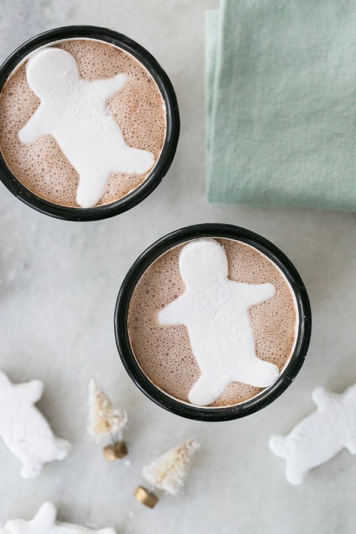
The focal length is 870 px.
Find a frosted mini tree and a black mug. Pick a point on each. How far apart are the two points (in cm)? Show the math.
Frosted mini tree: at (106, 422), depth ~ 42.8 cm
Black mug: at (182, 404), depth ~ 39.9 cm
Difference across the image ~ 4.0 cm
Depth difference = 42.8 - 39.9 = 2.9 cm
Distance = sqrt(difference across the image**2 + depth difference**2) = sqrt(4.0**2 + 2.9**2) = 4.9 cm
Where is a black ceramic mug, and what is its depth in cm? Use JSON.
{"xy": [173, 346], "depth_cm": 40.1}
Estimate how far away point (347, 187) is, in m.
0.399
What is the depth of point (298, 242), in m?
0.438
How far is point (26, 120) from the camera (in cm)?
39.7
